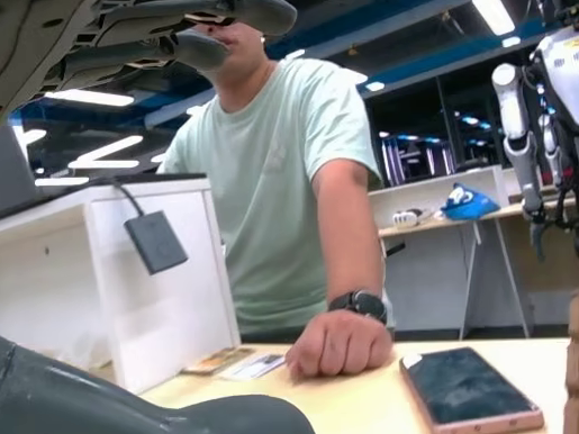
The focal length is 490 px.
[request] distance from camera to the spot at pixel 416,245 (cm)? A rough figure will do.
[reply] The depth of the spot at pixel 416,245 is 309 cm.
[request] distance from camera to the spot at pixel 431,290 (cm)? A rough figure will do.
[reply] The depth of the spot at pixel 431,290 is 310 cm.
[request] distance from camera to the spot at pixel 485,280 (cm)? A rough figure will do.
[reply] The depth of the spot at pixel 485,280 is 295 cm.
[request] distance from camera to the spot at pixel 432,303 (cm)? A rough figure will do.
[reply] The depth of the spot at pixel 432,303 is 310 cm.
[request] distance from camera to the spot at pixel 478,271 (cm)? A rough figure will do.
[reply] The depth of the spot at pixel 478,271 is 296 cm.
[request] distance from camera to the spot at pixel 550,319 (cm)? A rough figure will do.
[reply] The depth of the spot at pixel 550,319 is 284 cm.
